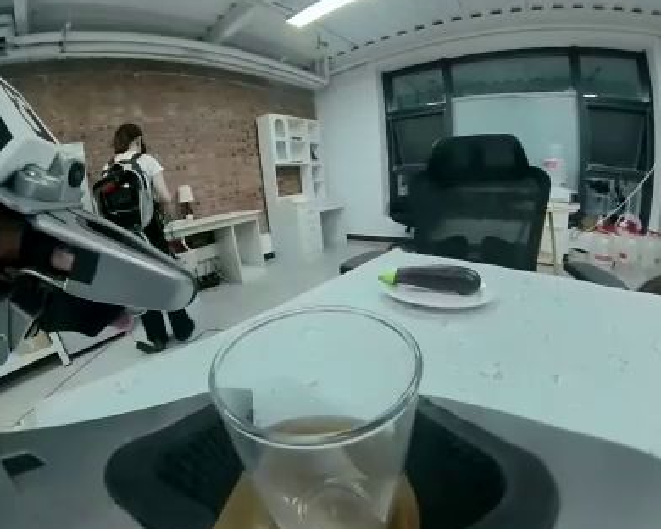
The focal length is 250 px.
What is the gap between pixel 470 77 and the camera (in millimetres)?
2708

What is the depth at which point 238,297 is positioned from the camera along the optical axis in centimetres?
234.0

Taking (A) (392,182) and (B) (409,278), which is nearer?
(B) (409,278)

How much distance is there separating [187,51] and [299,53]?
168.8 centimetres

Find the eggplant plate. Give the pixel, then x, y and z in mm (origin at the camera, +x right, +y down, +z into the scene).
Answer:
(438, 282), at (170, 28, 389)

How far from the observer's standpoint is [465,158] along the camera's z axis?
81.6 centimetres

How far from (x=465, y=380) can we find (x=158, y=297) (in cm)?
26.2

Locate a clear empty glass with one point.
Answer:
(314, 404)

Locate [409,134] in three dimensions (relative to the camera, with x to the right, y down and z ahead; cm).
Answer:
(114.2, -188.5, 344.5)

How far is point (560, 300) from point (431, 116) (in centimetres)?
370.8

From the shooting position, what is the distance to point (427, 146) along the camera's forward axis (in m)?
3.332

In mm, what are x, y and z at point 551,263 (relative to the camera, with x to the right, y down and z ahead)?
(2000, -18, 1918)

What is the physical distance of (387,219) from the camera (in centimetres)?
361.2

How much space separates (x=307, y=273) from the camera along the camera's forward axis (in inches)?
109.30

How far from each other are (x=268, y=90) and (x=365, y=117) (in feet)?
4.659

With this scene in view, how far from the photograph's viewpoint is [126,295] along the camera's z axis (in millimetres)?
122

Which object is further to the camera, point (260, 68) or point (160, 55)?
point (260, 68)

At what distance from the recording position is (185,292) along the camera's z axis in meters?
0.149

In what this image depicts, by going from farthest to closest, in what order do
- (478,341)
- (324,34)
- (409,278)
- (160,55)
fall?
(324,34)
(160,55)
(409,278)
(478,341)
